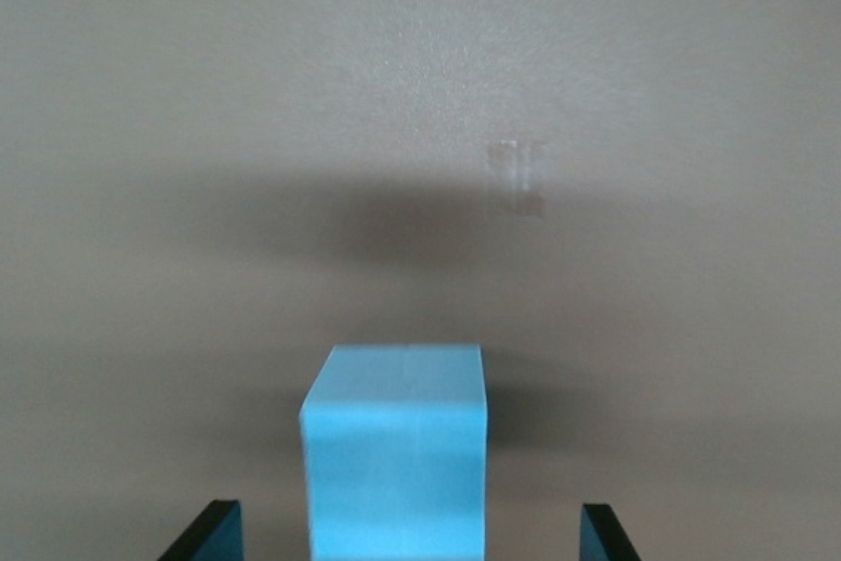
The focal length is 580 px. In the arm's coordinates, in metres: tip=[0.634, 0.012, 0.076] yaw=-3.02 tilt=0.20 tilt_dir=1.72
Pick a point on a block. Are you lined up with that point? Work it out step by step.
Block: pixel (396, 459)
Going straight down, the gripper lands at: (418, 454)
Error right in the image ≈ -0.008 m
Error up in the image ≈ -0.001 m
Image right, in the arm's axes = (cos(yaw), sin(yaw)) = (cos(-3.02), sin(-3.02)) = (-0.993, -0.121)
Image up, in the arm's axes = (-sin(yaw), cos(yaw)) = (0.121, -0.993)
Move = error right × image right + error up × image up = -0.008 × (-0.993, -0.121) + (-0.001) × (0.121, -0.993) = (0.008, 0.002) m
Target = tip + move = (0.634, 0.012) + (0.008, 0.002) = (0.642, 0.014) m
Length of the move = √(0.008² + 0.002²) = 0.008 m
Lined up (within 0.02 m)? 0.008 < 0.02, so yes
